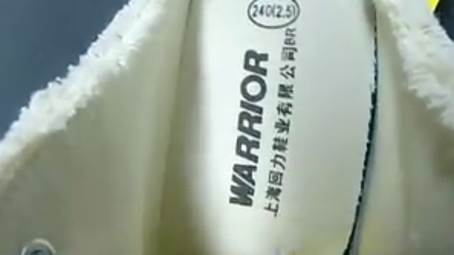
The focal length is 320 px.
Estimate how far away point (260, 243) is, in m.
0.10
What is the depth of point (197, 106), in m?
0.10
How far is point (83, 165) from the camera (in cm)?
6.3
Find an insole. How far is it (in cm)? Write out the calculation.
Position in the image: (262, 191)
Endpoints: (173, 131), (365, 163)
Size in pixels = √((365 - 173)² + (163 - 131)²) = 195 px
Physical size ≈ 5.9 cm
Depth = focal length × physical size / size in pixels = 320 × 5.9 / 195 = 9.7 cm
